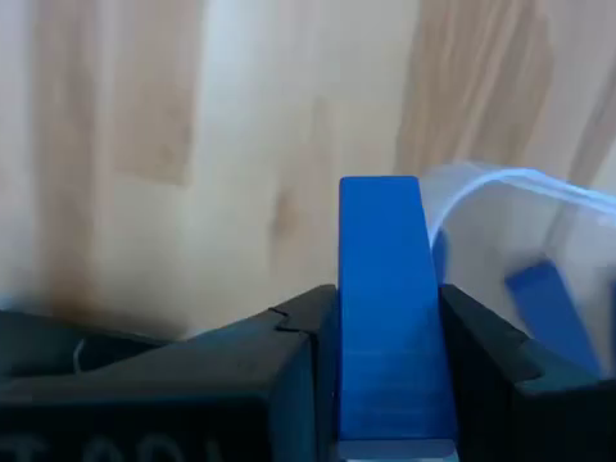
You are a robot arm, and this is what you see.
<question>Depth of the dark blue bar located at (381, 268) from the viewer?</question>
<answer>9.8 centimeters</answer>
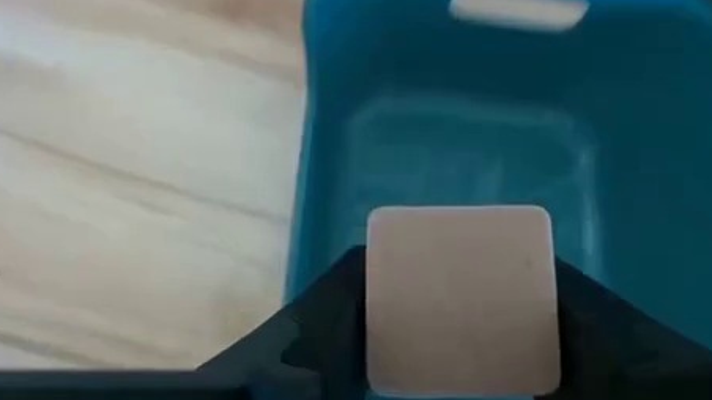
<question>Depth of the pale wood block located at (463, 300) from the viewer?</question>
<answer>8.3 centimeters</answer>
